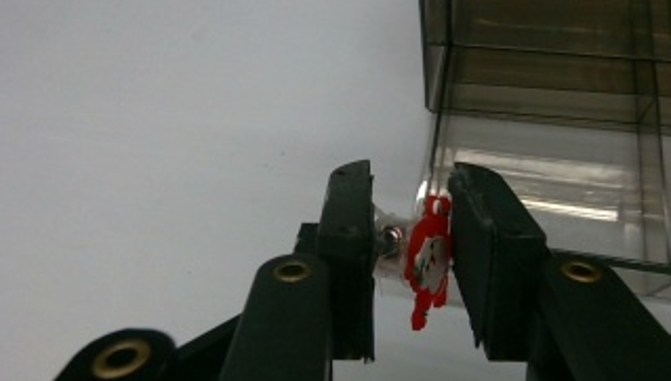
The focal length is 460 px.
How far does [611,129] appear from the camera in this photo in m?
0.168

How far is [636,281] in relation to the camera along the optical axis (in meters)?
0.124

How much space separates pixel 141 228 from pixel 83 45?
13.2 centimetres

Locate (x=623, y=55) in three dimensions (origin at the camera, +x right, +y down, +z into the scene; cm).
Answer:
(9.2, -4.3, 13.7)

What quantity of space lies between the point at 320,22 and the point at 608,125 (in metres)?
0.143

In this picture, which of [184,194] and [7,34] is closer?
[184,194]

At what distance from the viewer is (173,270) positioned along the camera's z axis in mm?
181

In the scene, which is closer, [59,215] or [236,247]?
[236,247]

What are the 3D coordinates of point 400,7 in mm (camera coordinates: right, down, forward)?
(33, -92, 225)

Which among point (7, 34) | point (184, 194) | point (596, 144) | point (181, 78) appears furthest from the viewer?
point (7, 34)

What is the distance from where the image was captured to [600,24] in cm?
12.9

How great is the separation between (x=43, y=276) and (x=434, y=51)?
6.95 inches

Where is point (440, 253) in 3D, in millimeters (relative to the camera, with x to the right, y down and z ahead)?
(21, 12, 88)

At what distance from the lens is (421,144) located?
0.604 feet

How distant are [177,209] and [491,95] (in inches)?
5.42

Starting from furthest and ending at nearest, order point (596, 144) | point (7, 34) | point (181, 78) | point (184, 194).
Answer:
point (7, 34)
point (181, 78)
point (184, 194)
point (596, 144)

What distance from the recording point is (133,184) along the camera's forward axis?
206 mm

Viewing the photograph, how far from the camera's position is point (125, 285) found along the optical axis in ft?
0.600

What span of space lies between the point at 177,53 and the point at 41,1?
12.0 cm

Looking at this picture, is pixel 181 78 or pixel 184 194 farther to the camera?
pixel 181 78

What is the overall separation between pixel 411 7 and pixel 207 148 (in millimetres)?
120

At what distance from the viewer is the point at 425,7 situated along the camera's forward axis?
0.141 metres

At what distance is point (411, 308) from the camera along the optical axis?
15.4cm
